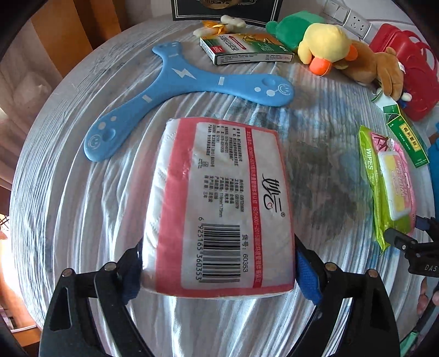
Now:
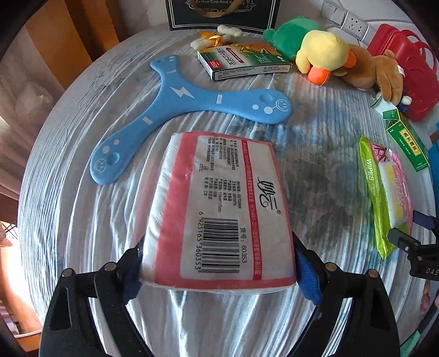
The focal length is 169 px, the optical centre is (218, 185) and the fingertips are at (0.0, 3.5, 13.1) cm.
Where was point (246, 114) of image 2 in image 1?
[248, 96]
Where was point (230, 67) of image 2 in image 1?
[233, 53]
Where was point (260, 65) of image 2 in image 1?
[262, 53]
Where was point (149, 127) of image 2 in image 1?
[148, 104]
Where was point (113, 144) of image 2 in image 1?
[110, 121]
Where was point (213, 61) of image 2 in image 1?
[216, 46]
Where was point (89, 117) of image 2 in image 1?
[87, 98]
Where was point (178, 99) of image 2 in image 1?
[179, 79]
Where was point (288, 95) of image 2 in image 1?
[290, 81]
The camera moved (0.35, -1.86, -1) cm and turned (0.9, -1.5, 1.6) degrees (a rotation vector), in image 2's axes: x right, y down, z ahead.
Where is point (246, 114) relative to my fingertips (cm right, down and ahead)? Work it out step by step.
Same point in image 1: (248, 96)
Lens distortion: too large to triangulate
Depth ≈ 18.4 cm
Right of the camera ≈ 3.3 cm
Down from the camera ≈ -8.3 cm
From the fingertips = (right, down, depth) - fingertips = (3.3, -8.3, 18.4) - (0.0, 3.5, 13.1) = (3.3, -11.8, 5.3) cm
Between the fingers? no
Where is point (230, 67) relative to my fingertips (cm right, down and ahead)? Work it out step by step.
Same point in image 1: (233, 53)
Lens distortion: too large to triangulate
Depth ≈ 19.9 cm
Right of the camera ≈ 1.7 cm
Down from the camera ≈ -16.8 cm
From the fingertips = (right, down, depth) - fingertips = (1.7, -16.8, 19.9) - (0.0, 3.5, 13.1) = (1.7, -20.3, 6.8) cm
Between the fingers? no
